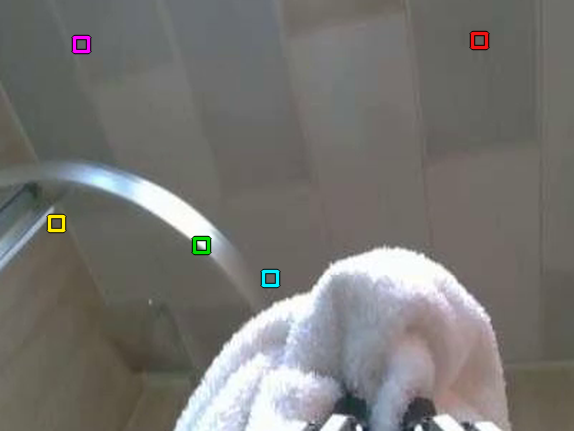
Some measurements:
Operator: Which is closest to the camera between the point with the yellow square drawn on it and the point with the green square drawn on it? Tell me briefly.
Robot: The point with the green square drawn on it is nearer.
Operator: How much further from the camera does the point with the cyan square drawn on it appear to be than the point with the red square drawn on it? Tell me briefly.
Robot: Looks like 0.42 metres.
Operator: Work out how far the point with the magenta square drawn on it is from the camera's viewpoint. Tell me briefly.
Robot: 1.36 metres, roughly.
